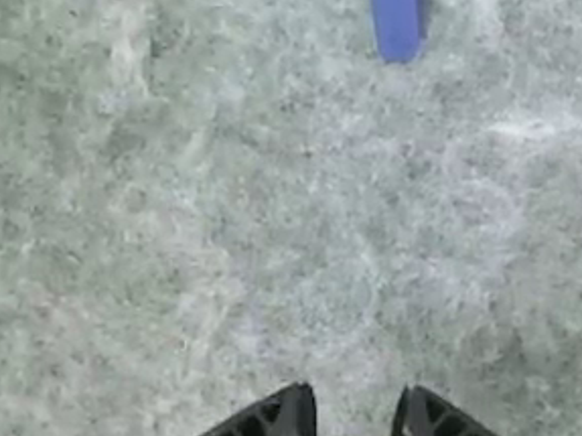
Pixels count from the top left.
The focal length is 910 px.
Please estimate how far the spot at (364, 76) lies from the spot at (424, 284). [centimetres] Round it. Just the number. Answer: 4
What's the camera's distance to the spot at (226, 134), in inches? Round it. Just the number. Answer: 7
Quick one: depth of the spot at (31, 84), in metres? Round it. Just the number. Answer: 0.18
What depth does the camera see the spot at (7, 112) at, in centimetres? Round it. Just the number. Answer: 18
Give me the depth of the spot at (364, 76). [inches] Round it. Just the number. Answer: 7
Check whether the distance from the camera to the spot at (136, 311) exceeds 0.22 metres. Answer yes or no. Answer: No.
